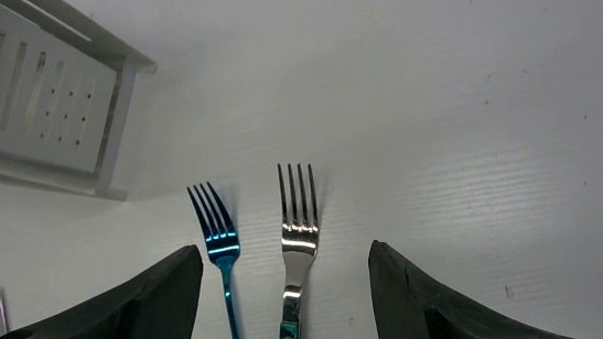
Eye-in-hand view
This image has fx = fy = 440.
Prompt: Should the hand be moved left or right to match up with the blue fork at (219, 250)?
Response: left

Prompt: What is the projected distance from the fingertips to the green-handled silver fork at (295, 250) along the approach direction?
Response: approximately 7.3 centimeters

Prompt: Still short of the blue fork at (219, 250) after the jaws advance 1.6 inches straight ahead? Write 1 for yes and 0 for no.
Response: 1

